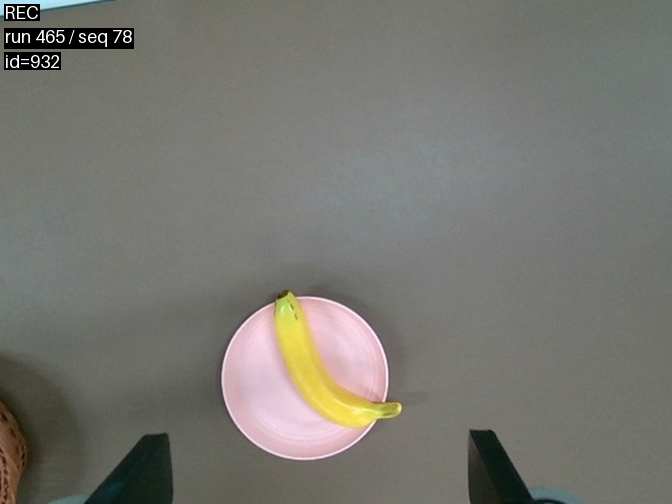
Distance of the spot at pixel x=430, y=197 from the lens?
0.611 meters

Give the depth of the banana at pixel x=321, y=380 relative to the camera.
0.580 meters

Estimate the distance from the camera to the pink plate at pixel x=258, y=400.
0.611 meters

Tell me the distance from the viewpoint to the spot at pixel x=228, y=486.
0.625 meters

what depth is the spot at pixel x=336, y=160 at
0.608 meters

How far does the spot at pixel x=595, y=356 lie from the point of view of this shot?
0.621 meters

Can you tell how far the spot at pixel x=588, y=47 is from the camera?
0.605 meters

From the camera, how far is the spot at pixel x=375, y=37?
0.602 meters

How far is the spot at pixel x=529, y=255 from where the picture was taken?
0.615 meters

